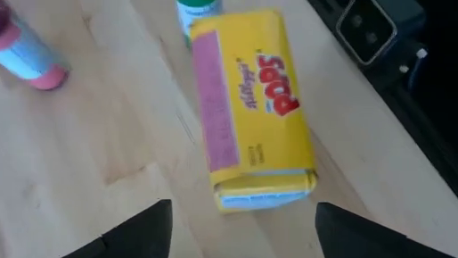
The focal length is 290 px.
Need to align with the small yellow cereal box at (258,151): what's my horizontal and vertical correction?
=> 0.2 in right and 0.9 in up.
